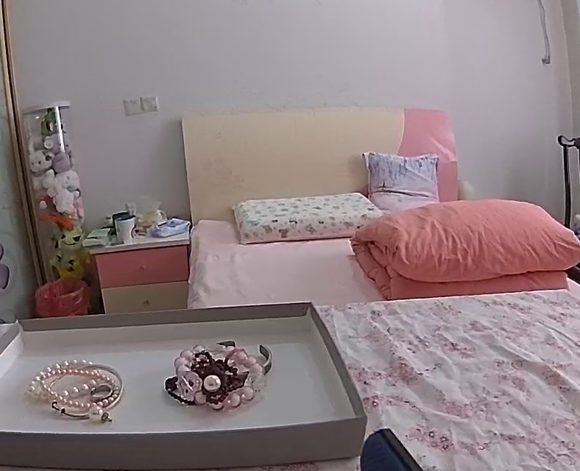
What's the range from the camera to pixel (18, 58)? Round it.
Answer: 7 feet
What depth would a depth sensor at the camera report for pixel (67, 229)? Round it.
Answer: 7 feet
Is pixel (299, 104) in front of pixel (330, 382), as seen from the camera? Write 1 for yes and 0 for no.
Answer: 0
What distance is pixel (367, 14) from the camera at? Round it.
Answer: 8 feet
